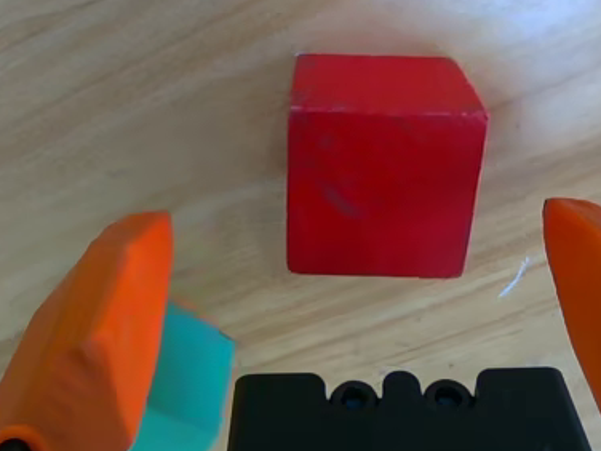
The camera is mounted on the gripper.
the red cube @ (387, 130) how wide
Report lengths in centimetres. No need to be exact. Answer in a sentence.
The red cube @ (387, 130) has a width of 4 centimetres.
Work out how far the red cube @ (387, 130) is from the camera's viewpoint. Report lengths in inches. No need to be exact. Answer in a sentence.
Along the camera's viewing axis, the red cube @ (387, 130) is 5 inches out.
